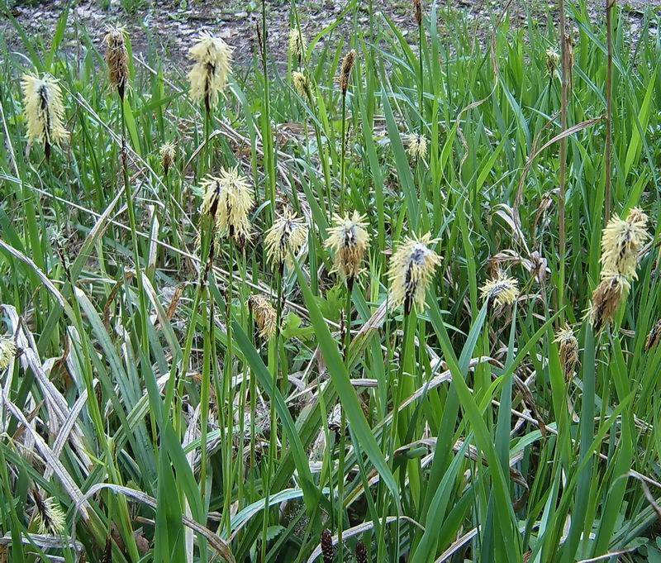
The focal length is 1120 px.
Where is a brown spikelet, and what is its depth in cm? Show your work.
Pixel: (116, 59)
Edge pixels: (114, 27), (121, 99)
Size in pixels = √((121 - 114)² + (99 - 27)²) = 72 px
Actual size ≈ 2.4 cm
Distance from the camera = focal length · actual size / size in pixels = 1120 · 2.4 / 72 = 37.3 cm
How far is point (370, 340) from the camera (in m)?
0.472
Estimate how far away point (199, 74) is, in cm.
36.1
